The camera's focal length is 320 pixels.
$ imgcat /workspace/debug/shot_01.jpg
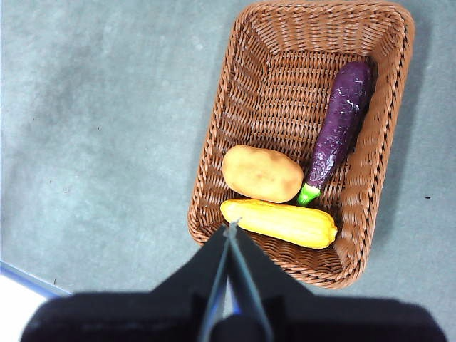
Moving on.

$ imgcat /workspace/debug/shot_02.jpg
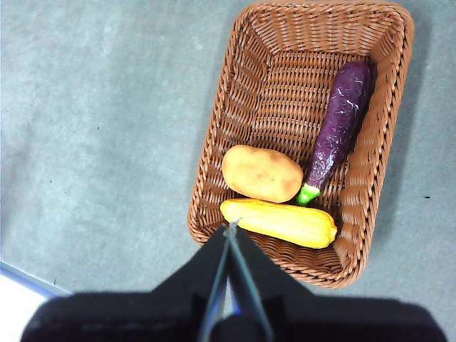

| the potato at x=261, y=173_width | 5.6 cm. |
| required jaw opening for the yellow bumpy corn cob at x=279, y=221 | 3.7 cm. |
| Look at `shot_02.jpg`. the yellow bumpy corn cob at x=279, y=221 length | 13.0 cm. |
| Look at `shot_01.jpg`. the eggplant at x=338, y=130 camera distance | 34.0 cm. |
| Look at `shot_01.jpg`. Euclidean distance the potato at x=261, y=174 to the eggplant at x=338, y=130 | 9.4 cm. |
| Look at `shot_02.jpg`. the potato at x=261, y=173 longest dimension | 8.9 cm. |
